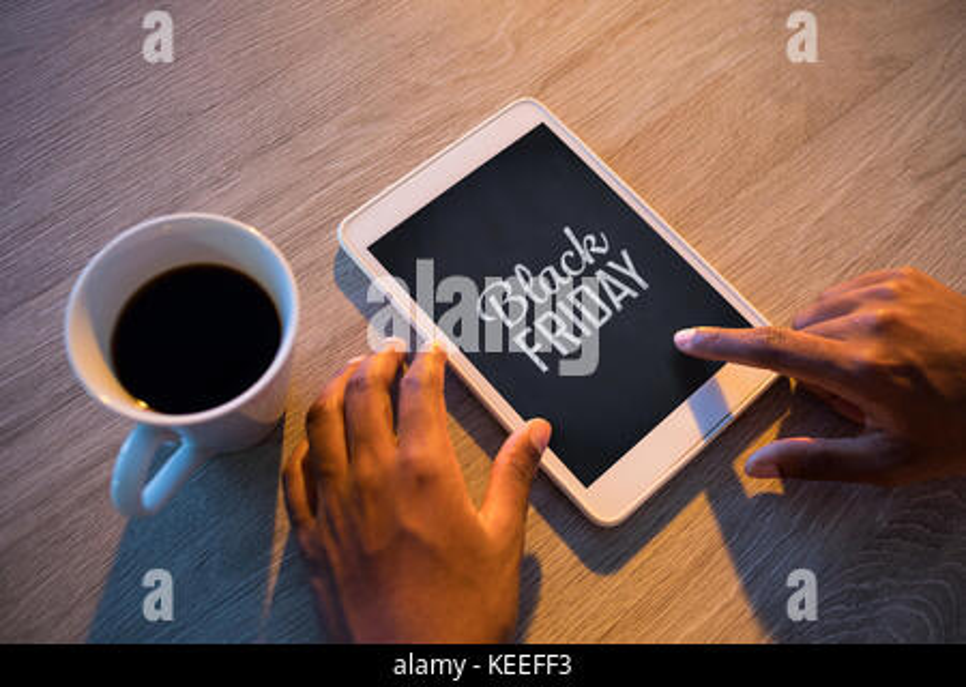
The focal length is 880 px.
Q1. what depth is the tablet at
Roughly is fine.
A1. That's 16 inches.

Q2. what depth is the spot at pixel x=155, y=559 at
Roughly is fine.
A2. That's 15 inches.

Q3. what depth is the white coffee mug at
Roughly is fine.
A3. That's 14 inches.

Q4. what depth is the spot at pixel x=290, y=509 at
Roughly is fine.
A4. That's 16 inches.

